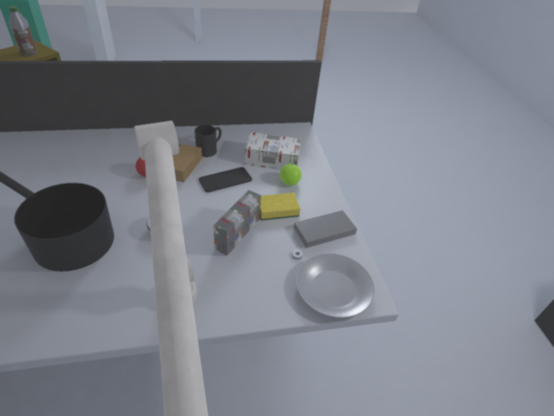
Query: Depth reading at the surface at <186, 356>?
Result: Around 42.6cm.
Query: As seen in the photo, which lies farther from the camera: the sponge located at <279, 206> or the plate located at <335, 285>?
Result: The sponge.
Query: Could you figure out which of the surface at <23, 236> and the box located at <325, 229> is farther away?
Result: The box located at <325, 229> is the farther one.
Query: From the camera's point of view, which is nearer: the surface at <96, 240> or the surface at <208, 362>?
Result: That would be the surface at <96, 240>.
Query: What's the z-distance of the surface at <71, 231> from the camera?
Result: Roughly 105.6cm.
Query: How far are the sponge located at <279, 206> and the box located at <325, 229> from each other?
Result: Approximately 14.5cm.
